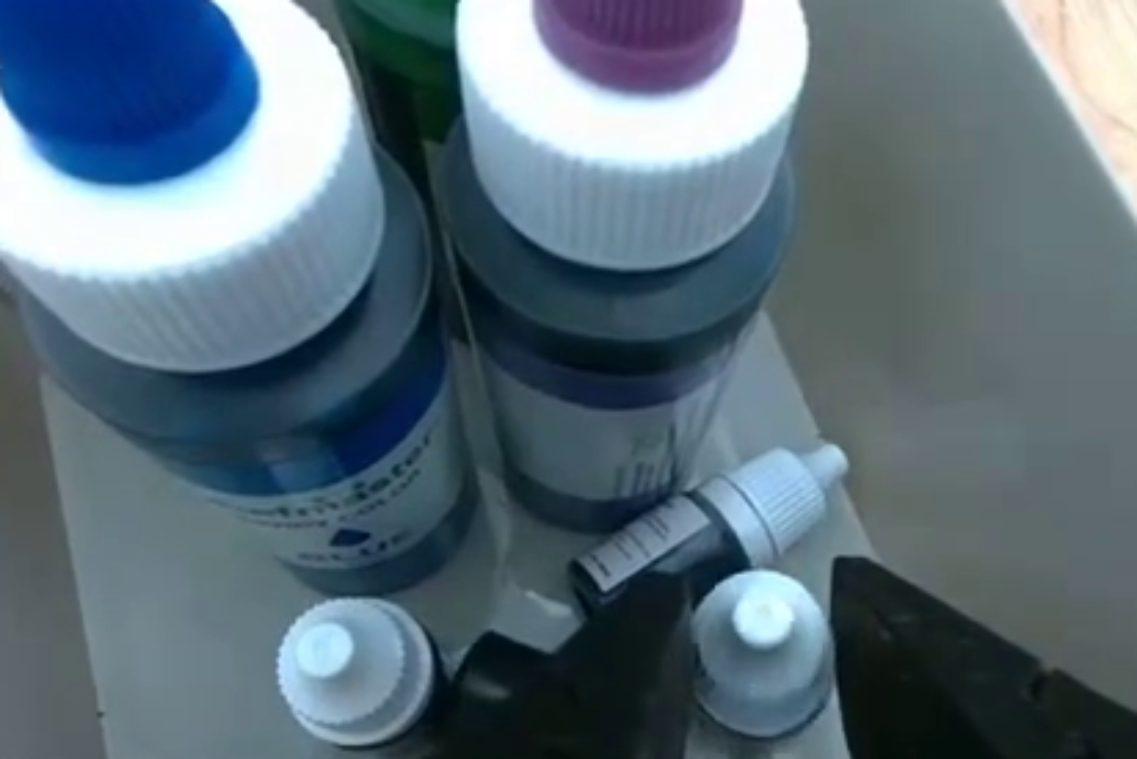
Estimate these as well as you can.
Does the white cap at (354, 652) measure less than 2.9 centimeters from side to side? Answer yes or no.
Yes.
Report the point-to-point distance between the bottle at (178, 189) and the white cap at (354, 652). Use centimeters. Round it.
About 6 centimeters.
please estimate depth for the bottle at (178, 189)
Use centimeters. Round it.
About 6 centimeters.
